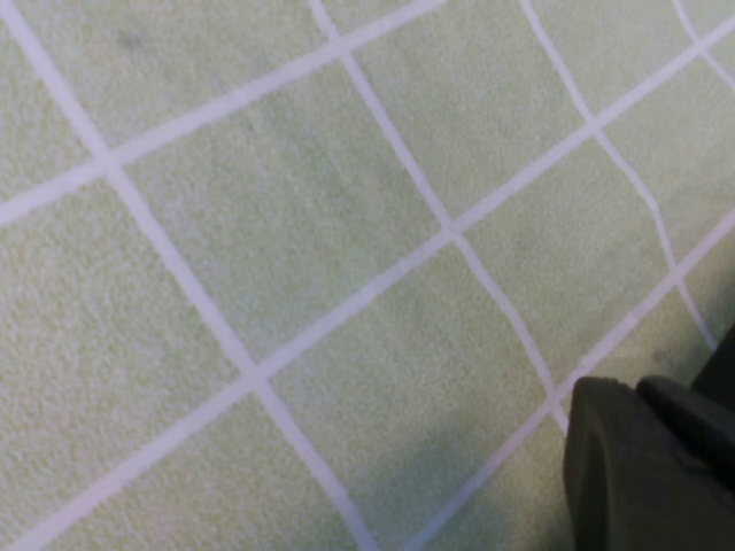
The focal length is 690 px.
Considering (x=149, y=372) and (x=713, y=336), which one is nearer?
(x=149, y=372)

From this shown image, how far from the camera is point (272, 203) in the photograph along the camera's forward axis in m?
0.115

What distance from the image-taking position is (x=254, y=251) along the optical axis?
11.3 cm

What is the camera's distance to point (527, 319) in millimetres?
135

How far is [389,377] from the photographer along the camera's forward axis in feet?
0.391

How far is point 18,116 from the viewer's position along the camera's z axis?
0.328 ft

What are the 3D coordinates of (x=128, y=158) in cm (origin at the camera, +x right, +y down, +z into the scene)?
(-3.6, -1.9, 10.6)

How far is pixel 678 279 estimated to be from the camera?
0.158 m

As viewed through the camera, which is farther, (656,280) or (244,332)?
(656,280)

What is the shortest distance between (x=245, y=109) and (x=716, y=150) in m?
0.119

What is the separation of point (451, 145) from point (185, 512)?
8.1 centimetres

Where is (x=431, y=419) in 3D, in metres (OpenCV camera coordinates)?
(0.012, 0.024, 0.121)

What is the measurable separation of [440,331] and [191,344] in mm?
45

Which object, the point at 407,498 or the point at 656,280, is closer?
the point at 407,498

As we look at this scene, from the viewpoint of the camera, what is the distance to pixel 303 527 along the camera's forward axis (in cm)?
10.8

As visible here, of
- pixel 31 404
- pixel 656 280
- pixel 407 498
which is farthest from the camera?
pixel 656 280

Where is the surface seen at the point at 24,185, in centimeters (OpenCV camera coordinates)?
(-4.8, -1.4, 9.9)

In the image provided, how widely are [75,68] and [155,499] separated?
0.212 feet

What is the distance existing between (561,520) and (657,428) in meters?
0.060

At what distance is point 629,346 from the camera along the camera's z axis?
14.8cm

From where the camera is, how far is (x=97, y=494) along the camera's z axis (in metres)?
0.096

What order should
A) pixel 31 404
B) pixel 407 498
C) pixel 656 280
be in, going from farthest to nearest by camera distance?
pixel 656 280
pixel 407 498
pixel 31 404

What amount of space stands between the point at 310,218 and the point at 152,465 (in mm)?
47
